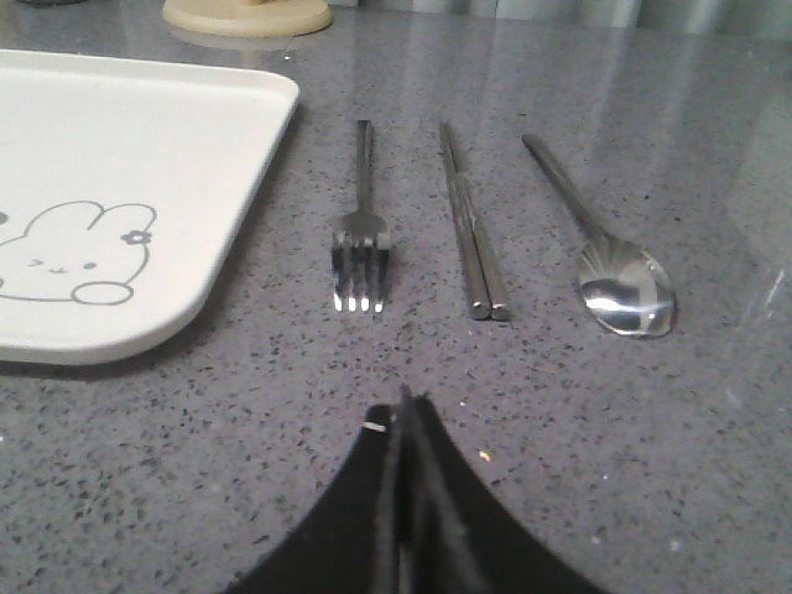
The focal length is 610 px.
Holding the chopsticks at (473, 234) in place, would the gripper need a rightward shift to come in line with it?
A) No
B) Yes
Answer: B
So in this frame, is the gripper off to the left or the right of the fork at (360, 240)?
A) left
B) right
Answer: B
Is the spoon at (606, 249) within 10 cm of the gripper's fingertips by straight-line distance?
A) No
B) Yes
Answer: A
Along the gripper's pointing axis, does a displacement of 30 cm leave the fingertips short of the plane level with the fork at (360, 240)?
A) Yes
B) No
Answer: B
